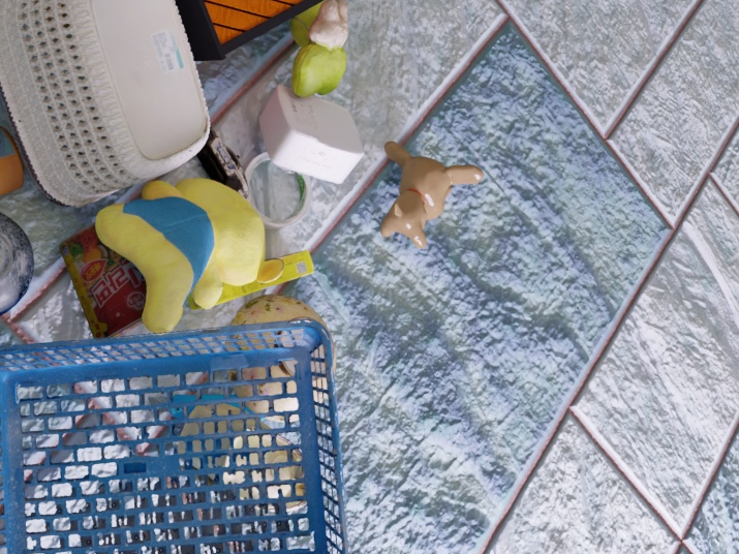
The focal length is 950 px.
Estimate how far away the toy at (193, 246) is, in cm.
97.2
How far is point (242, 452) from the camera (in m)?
0.948
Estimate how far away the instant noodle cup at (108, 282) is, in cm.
97.4
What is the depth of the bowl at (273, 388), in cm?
106.4
